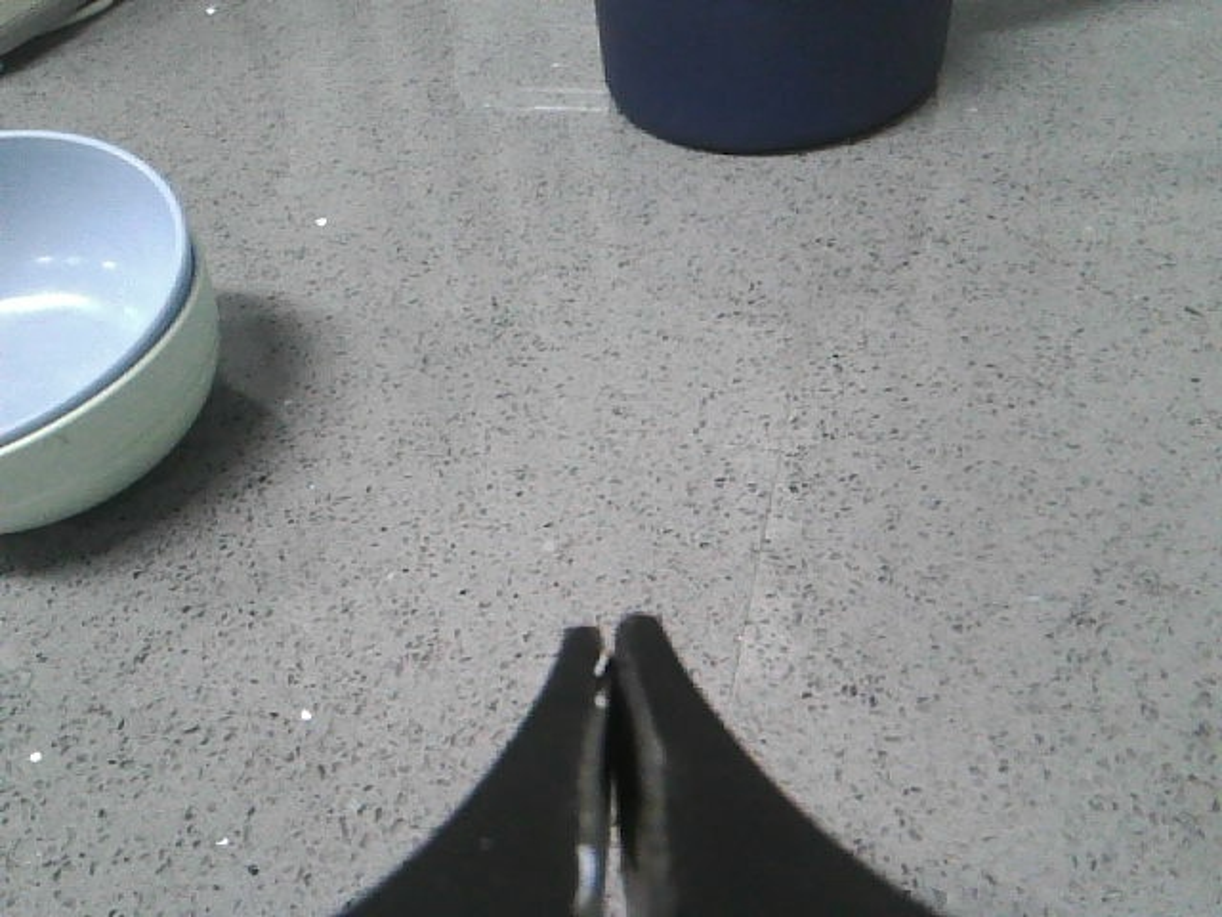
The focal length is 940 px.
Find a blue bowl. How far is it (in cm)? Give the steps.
Location: (715, 75)
Edge pixels: (606, 76), (936, 76)
Size in pixels = 936 - 606 = 330 px
Actual size ≈ 14.6 cm
Distance = focal length · actual size / size in pixels = 940 · 14.6 / 330 = 41.6 cm
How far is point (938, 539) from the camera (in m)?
0.266
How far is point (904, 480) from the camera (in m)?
0.282
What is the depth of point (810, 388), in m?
0.312
